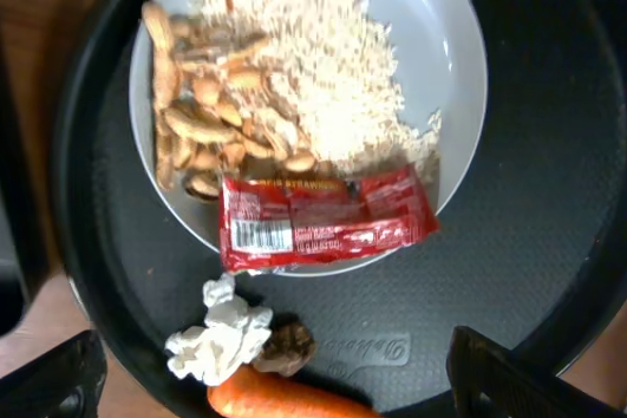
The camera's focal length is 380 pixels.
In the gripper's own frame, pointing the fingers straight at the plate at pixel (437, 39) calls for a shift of 3.4in right and 2.6in up.
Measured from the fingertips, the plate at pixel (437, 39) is 7.7in away.
